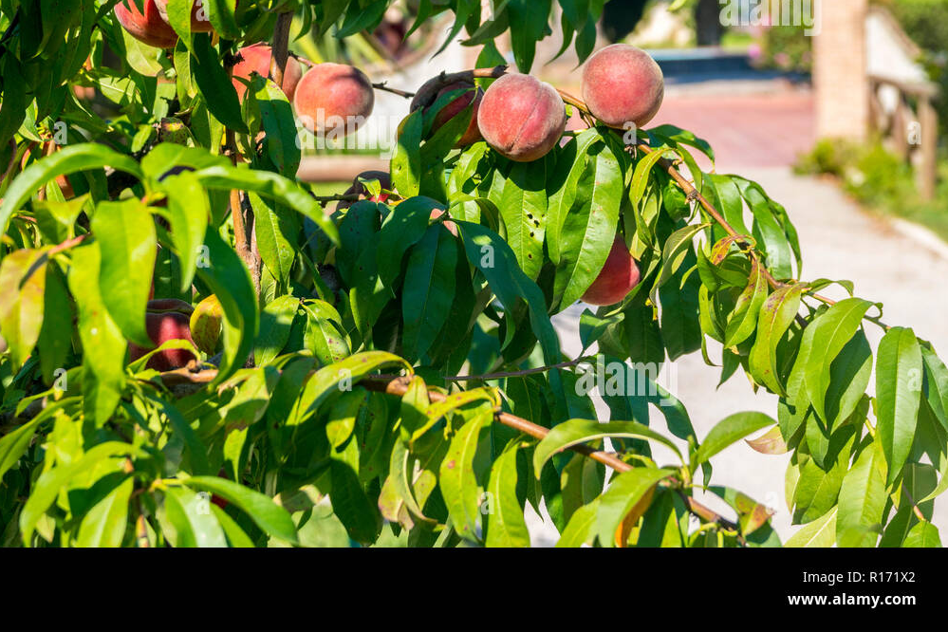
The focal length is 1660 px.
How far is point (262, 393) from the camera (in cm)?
104.8
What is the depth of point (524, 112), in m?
1.280
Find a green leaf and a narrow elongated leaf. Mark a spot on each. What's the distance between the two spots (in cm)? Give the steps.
Green leaf: at (584, 216), depth ≈ 125.9 cm
Narrow elongated leaf: at (898, 394), depth ≈ 111.5 cm
Difference in the image plane ≈ 22.3 cm
Depth difference = 125.9 - 111.5 = 14.4 cm
Total distance = sqrt(difference in the image plane^2 + depth difference^2) = sqrt(22.3^2 + 14.4^2) = 26.5 cm
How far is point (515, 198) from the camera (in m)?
1.307
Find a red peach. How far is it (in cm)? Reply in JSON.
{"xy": [522, 118], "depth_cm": 128.2}
